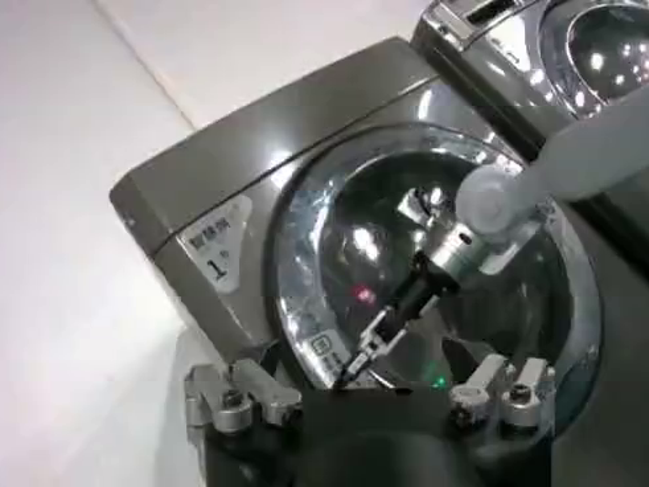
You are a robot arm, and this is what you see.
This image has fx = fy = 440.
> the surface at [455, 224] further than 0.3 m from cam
yep
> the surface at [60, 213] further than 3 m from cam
nope
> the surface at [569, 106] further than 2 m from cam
nope
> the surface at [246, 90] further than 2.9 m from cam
nope
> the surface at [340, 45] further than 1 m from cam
yep
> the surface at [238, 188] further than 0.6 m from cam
yep
